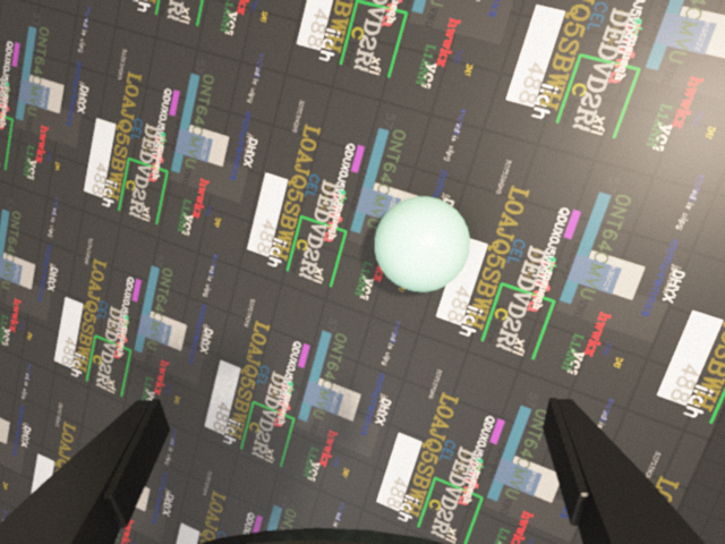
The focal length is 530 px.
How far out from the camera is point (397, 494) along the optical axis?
0.45 m

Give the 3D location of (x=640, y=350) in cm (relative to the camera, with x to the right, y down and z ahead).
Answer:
(20.4, 5.8, 37.6)

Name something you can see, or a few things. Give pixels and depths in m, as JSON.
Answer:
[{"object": "ball", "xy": [421, 244], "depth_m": 0.347}]

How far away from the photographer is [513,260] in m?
0.40

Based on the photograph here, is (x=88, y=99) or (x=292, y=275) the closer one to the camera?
(x=292, y=275)

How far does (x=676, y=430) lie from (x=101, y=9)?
58.3cm

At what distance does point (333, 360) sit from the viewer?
1.485 feet

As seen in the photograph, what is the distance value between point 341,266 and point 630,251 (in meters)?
0.22

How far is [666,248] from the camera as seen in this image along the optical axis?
362mm

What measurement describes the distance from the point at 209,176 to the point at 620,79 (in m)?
0.33

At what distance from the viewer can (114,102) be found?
48.6 centimetres

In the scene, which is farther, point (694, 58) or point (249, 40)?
point (249, 40)

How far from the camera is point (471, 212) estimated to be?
15.80 inches

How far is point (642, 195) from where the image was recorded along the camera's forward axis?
36.3 centimetres

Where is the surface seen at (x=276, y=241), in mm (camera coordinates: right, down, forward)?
(-72, -25, 455)

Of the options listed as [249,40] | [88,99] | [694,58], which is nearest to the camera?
[694,58]

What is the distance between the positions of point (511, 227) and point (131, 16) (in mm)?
370

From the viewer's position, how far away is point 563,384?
39.6 centimetres
